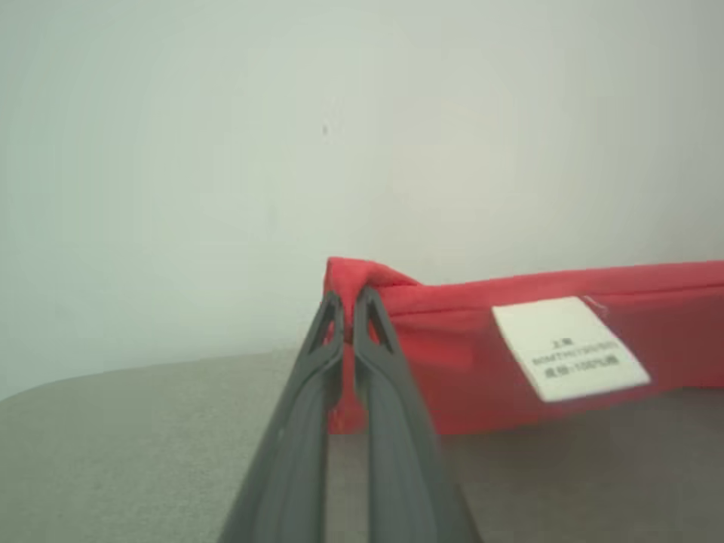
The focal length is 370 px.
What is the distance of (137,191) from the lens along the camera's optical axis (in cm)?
49.1

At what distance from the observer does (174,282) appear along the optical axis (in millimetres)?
536

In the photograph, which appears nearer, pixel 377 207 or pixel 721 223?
pixel 377 207

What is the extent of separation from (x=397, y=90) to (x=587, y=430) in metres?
0.462

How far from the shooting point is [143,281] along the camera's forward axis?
0.526m

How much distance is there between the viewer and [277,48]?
0.475 meters

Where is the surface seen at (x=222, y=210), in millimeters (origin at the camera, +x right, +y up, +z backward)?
(-202, 88, -520)

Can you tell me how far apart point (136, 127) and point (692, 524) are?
2.136 feet

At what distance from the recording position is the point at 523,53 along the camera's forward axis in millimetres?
532

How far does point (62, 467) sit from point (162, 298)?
330 mm

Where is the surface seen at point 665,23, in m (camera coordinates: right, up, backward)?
(0.459, 0.376, -0.554)

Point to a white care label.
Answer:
[571,348]

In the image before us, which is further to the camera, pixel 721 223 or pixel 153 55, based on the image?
pixel 721 223

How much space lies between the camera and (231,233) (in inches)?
20.95

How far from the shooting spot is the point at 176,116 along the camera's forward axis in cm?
47.5

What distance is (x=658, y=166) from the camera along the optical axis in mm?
622

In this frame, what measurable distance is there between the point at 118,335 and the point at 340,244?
1.228 feet
